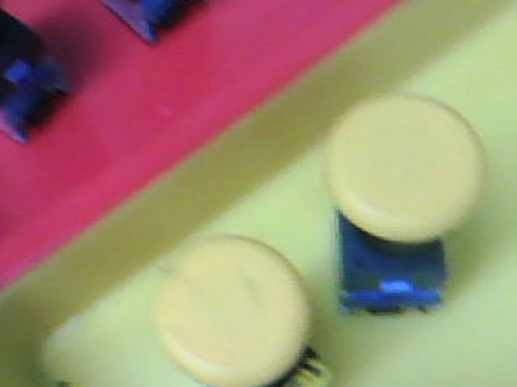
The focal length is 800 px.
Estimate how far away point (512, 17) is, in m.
0.285
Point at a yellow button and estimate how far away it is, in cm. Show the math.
Pixel: (404, 156)
Endpoints: (327, 168), (483, 168)
Apparent span = 483 - 327 = 156 px
Real span: about 3.6 cm
Distance from the camera = focal length * real span / apparent span = 800 * 3.6 / 156 = 18.5 cm
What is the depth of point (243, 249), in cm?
19.7
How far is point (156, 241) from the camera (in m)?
0.277
